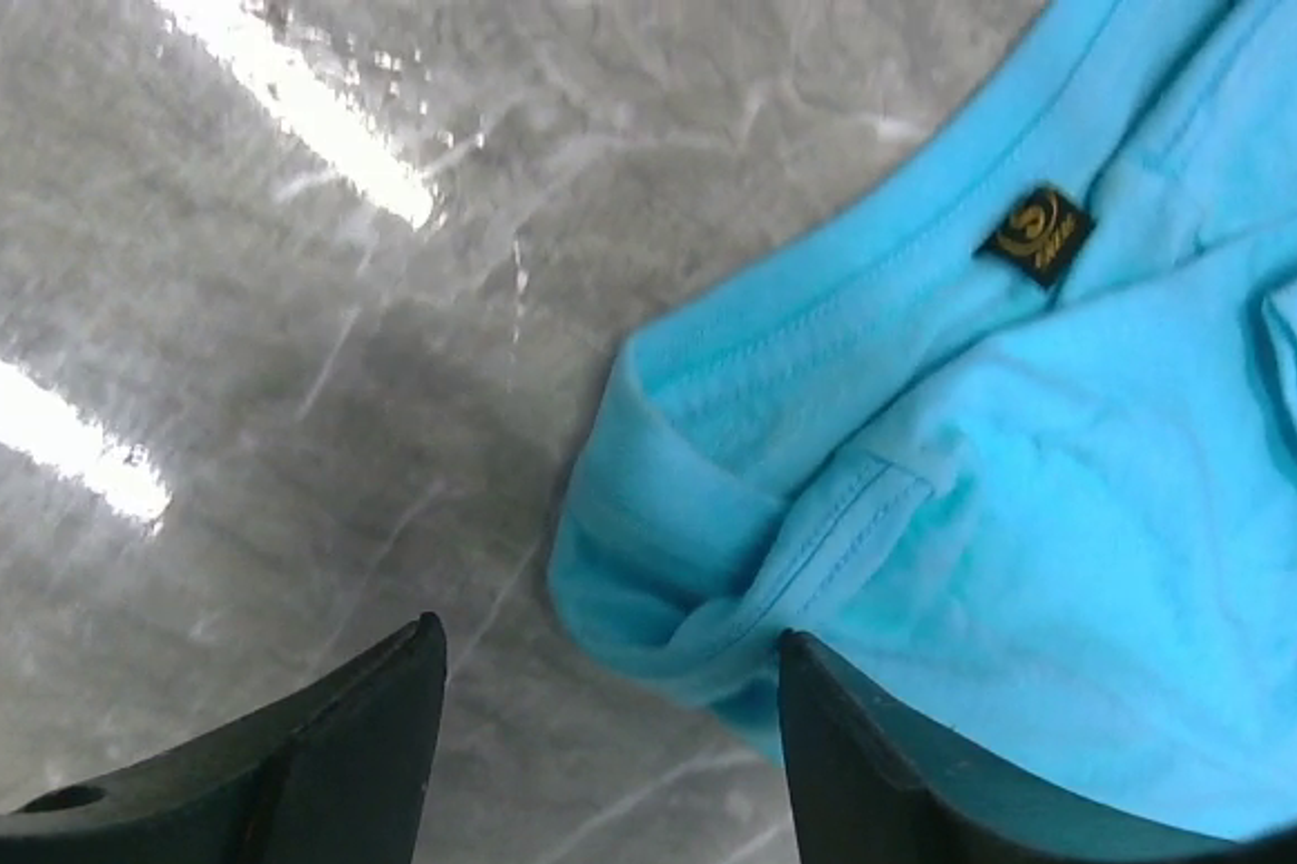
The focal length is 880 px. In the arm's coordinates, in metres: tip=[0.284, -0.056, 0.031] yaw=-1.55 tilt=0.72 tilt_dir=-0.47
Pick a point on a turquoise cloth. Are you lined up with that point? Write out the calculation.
Turquoise cloth: pixel (1061, 512)
Spot straight below the gripper: (594, 630)
Offset right in the image ≈ 0.101 m
Offset up in the image ≈ 0.015 m
Image right, in the arm's axes = (cos(yaw), sin(yaw)) = (cos(-1.55), sin(-1.55)) = (0.021, -1.000)
Image up, in the arm's axes = (-sin(yaw), cos(yaw)) = (1.000, 0.021)
Move = offset right × image right + offset up × image up = 0.101 × (0.021, -1.000) + 0.015 × (1.000, 0.021) = (0.017, -0.101) m
Target = tip + move = (0.284, -0.056) + (0.017, -0.101) = (0.301, -0.157) m
Distance to move = √(0.017² + (-0.101)²) = 0.102 m
Lined up (within 0.02 m)? 0.102 ≥ 0.02, so no
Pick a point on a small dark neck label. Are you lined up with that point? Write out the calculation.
Small dark neck label: pixel (1041, 235)
Spot straight below the gripper: (594, 630)
Offset right in the image ≈ 0.090 m
Offset up in the image ≈ 0.070 m
Image right, in the arm's axes = (cos(yaw), sin(yaw)) = (cos(-1.55), sin(-1.55)) = (0.021, -1.000)
Image up, in the arm's axes = (-sin(yaw), cos(yaw)) = (1.000, 0.021)
Move = offset right × image right + offset up × image up = 0.090 × (0.021, -1.000) + 0.070 × (1.000, 0.021) = (0.072, -0.089) m
Target = tip + move = (0.284, -0.056) + (0.072, -0.089) = (0.356, -0.145) m
Distance to move = √(0.072² + (-0.089)²) = 0.114 m
Lined up (within 0.02 m)? 0.114 ≥ 0.02, so no
